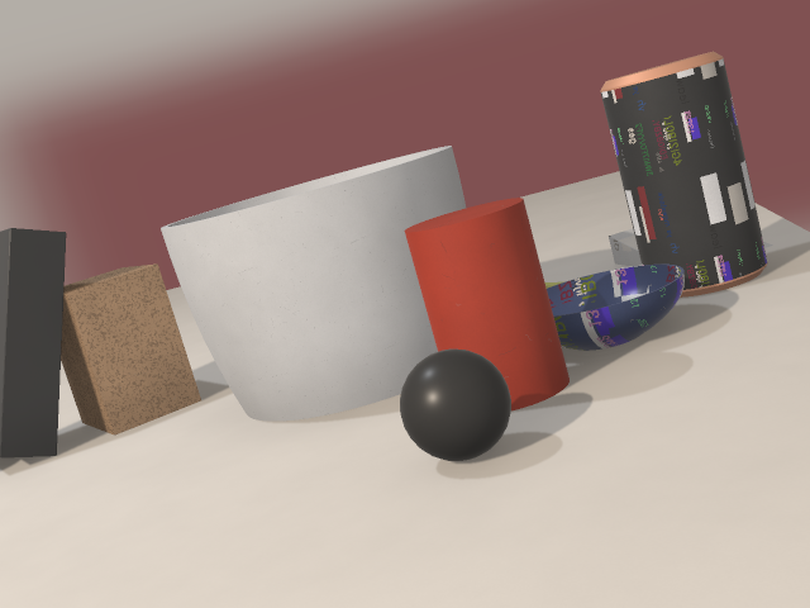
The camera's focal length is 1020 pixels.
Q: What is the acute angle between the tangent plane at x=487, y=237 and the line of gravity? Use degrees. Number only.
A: 0
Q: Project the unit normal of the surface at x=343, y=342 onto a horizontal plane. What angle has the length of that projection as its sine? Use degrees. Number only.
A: 81
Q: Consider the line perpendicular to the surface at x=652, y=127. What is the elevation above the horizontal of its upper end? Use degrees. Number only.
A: 0
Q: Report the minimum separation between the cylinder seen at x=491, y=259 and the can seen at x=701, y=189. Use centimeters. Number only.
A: 11
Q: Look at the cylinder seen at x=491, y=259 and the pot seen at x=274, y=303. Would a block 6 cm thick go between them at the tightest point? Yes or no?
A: no
